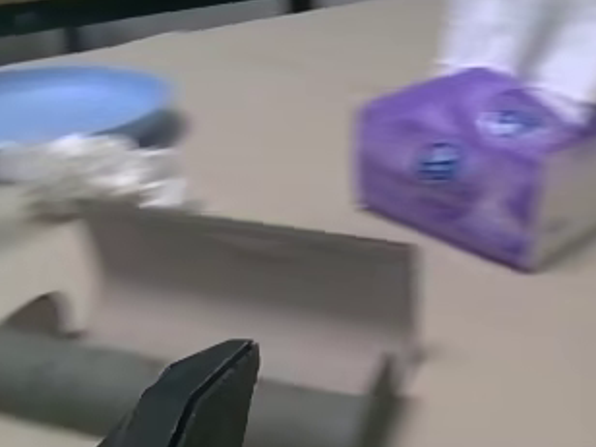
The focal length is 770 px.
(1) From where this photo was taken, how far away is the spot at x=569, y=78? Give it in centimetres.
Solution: approx. 38.7 centimetres
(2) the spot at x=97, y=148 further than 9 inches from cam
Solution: yes
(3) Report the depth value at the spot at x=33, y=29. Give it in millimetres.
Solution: approx. 1174 millimetres
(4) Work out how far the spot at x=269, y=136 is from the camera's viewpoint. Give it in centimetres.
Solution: approx. 57.2 centimetres
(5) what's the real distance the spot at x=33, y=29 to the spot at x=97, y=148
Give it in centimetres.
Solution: approx. 80.9 centimetres
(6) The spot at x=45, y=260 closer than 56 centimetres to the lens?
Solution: yes
